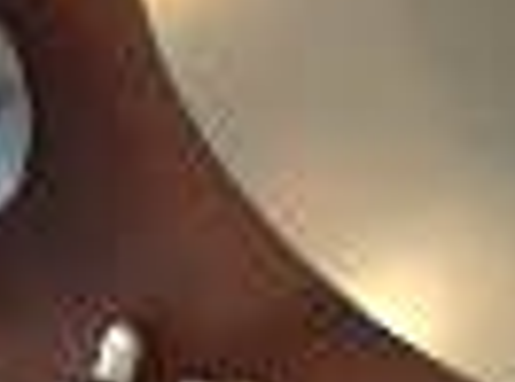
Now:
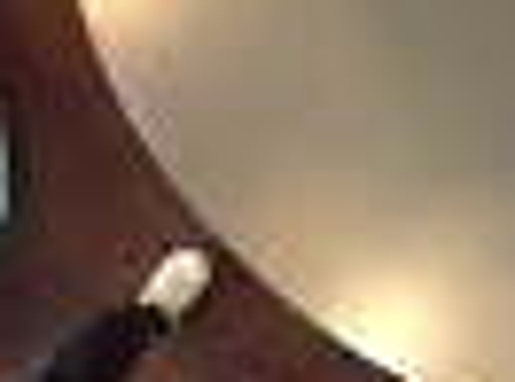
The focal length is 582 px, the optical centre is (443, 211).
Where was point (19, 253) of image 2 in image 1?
[33, 216]
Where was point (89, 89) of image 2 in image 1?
[124, 63]
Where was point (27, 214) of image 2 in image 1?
[43, 178]
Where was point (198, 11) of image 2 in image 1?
[252, 1]
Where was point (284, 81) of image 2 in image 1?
[327, 65]
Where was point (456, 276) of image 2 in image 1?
[467, 260]
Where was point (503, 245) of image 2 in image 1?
out of view
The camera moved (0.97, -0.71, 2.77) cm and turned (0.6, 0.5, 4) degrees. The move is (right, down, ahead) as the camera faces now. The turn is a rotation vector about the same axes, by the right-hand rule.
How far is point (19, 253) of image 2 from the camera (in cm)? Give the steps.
Match in image 1: (33, 216)
Lens distortion: too large to triangulate
Estimated depth ≈ 144.2 cm
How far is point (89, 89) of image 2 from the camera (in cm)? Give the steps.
Match in image 1: (124, 63)
Lens distortion: too large to triangulate
Estimated depth ≈ 129.0 cm
